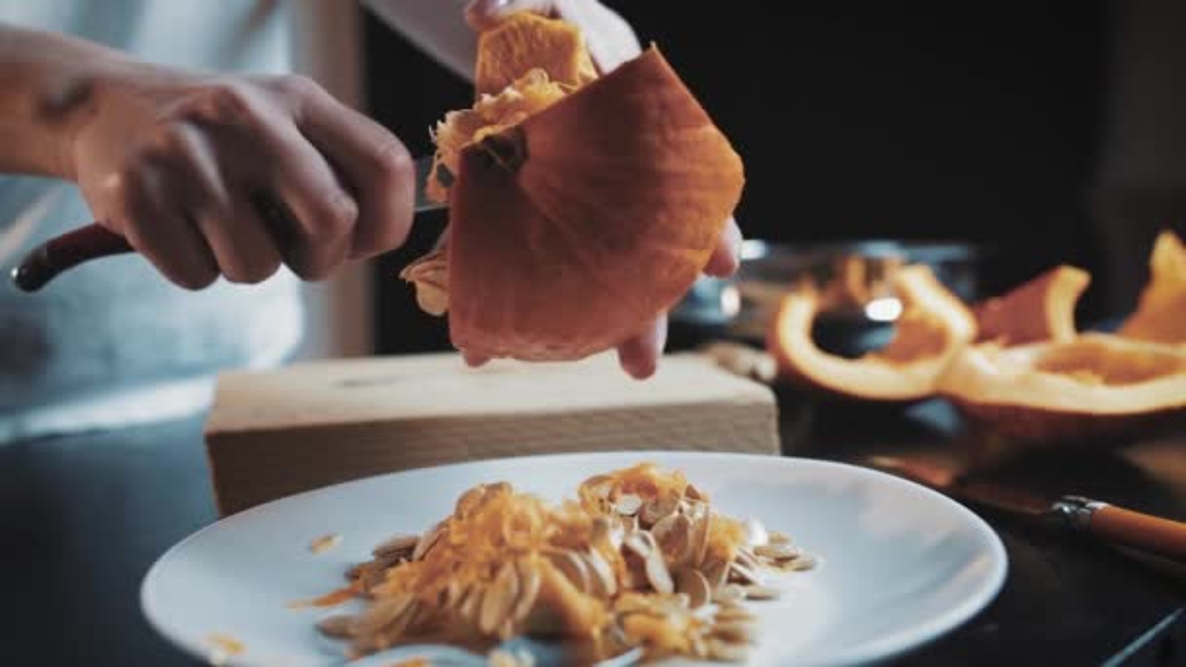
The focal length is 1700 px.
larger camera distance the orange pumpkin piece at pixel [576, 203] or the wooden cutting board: The wooden cutting board
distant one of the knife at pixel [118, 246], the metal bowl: The metal bowl
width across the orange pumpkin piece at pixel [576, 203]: 0.096 meters
